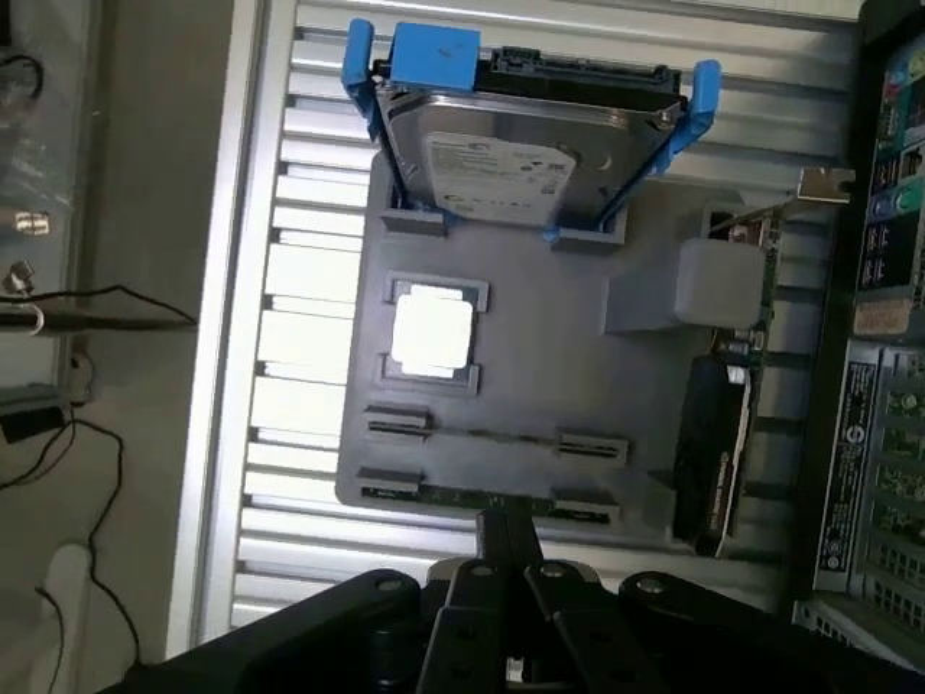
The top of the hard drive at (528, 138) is 16.8 cm above the table.
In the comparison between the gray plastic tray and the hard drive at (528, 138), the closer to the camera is the hard drive.
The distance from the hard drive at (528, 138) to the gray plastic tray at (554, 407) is 16.8 cm.
